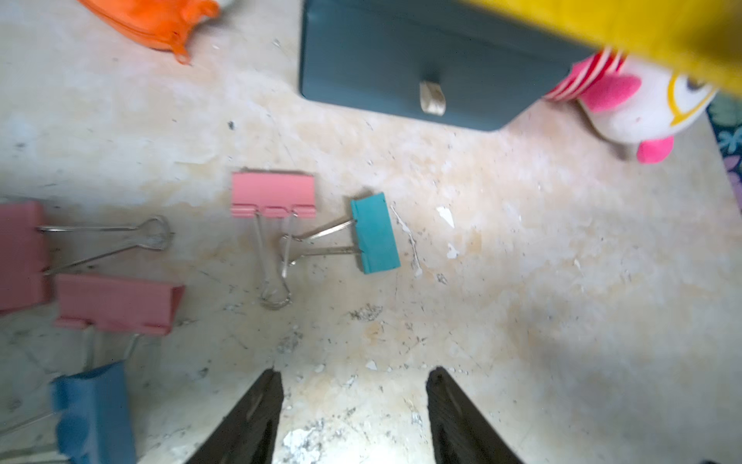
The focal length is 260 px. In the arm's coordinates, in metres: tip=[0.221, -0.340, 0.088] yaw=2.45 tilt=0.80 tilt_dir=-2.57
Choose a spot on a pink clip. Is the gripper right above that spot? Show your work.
Pink clip: at (122, 305)
Going straight down, the gripper lands at: (324, 352)
Error right in the picture ≈ -0.108 m
Error up in the picture ≈ 0.026 m
Picture right, in the arm's axes = (cos(yaw), sin(yaw)) = (cos(2.45), sin(2.45)) = (-0.770, 0.638)
Picture up, in the arm's axes = (-sin(yaw), cos(yaw)) = (-0.638, -0.770)
Move = error right · picture right + error up · picture up = -0.108 · (-0.770, 0.638) + 0.026 · (-0.638, -0.770) = (0.067, -0.089) m
New position = tip + move = (0.221, -0.340) + (0.067, -0.089) = (0.288, -0.429) m
Length of the move = √(0.067² + (-0.089)²) = 0.111 m
Lined up (within 0.02 m)? 0.111 ≥ 0.02, so no
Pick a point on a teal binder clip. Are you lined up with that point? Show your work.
Teal binder clip: at (375, 234)
Going straight down, the gripper lands at: (324, 352)
Error right in the picture ≈ 0.030 m
Error up in the picture ≈ 0.072 m
Picture right, in the arm's axes = (cos(yaw), sin(yaw)) = (cos(2.45), sin(2.45)) = (-0.770, 0.638)
Picture up, in the arm's axes = (-sin(yaw), cos(yaw)) = (-0.638, -0.770)
Move = error right · picture right + error up · picture up = 0.030 · (-0.770, 0.638) + 0.072 · (-0.638, -0.770) = (-0.069, -0.036) m
New position = tip + move = (0.221, -0.340) + (-0.069, -0.036) = (0.152, -0.376) m
Length of the move = √((-0.069)² + (-0.036)²) = 0.078 m
Lined up (within 0.02 m)? 0.078 ≥ 0.02, so no
